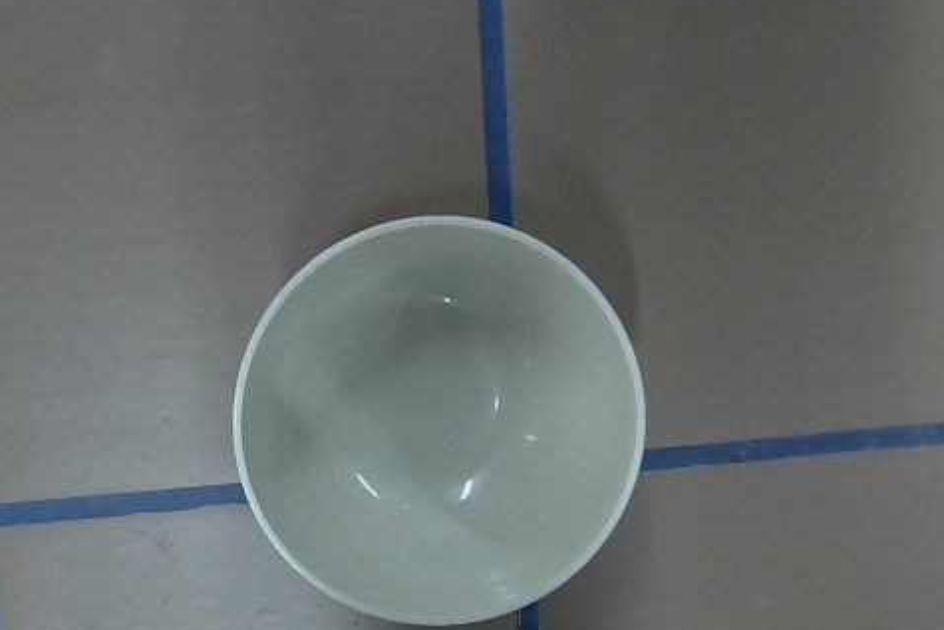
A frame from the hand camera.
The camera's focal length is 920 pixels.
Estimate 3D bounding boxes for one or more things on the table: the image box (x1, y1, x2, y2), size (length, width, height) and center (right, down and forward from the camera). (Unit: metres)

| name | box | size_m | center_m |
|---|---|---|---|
| white bowl | [235, 217, 644, 624] | [0.148, 0.148, 0.066] | [-0.015, 0.039, 0.369] |

